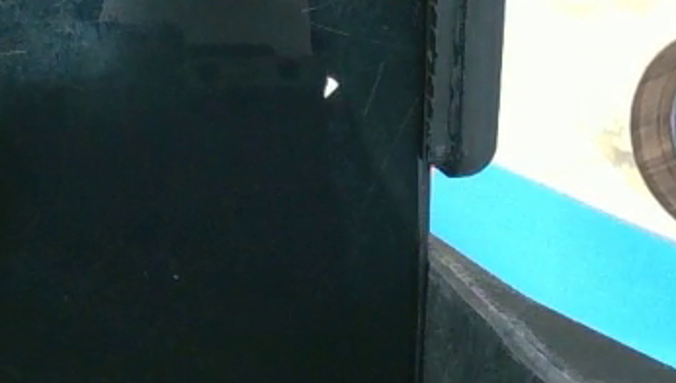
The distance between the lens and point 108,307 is 4.7 inches.
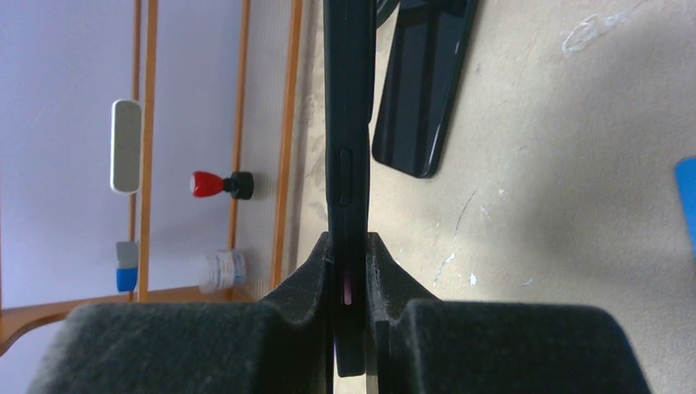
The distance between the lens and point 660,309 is 6.1 inches.
